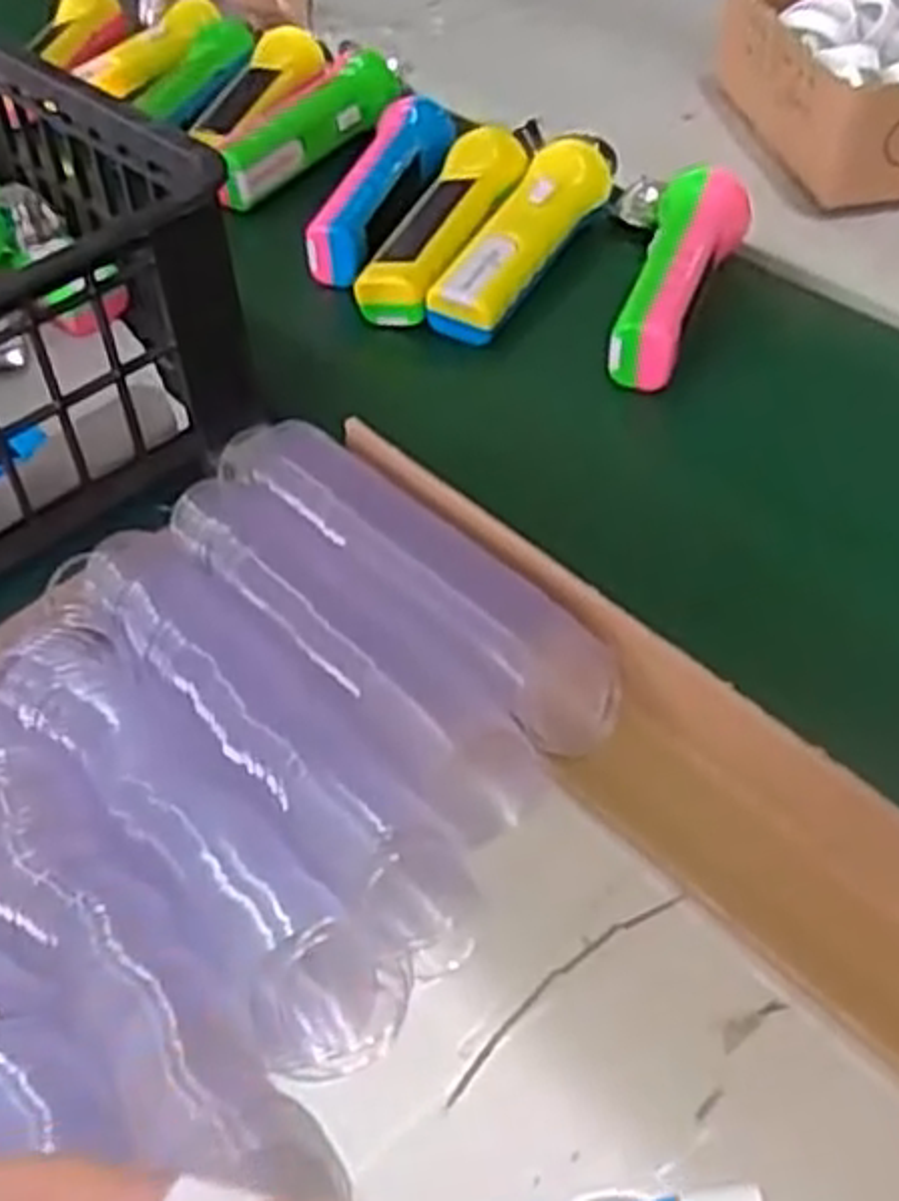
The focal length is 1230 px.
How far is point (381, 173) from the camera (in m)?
0.760
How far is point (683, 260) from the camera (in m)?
0.674
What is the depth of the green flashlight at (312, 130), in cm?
85.5
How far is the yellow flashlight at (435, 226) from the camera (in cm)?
75.0
